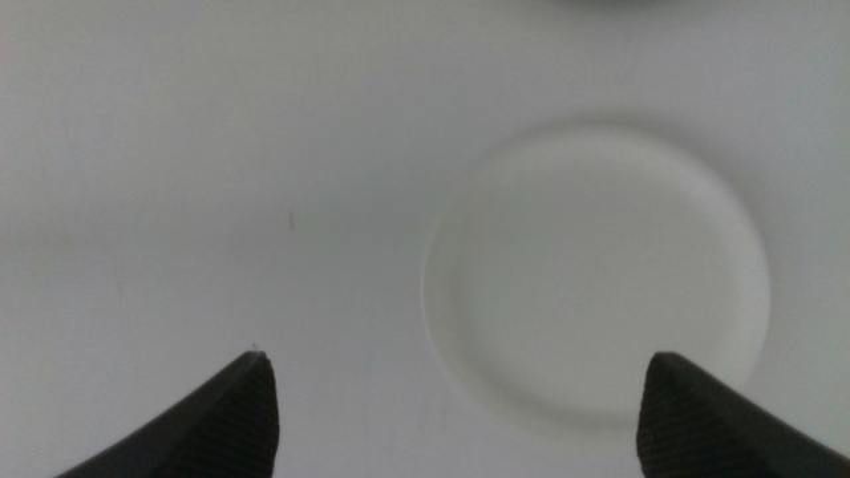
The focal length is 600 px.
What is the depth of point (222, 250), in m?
0.37
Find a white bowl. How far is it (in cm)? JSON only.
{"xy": [599, 271], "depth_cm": 33.8}
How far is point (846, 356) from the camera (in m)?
0.32
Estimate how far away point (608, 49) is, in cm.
36.7
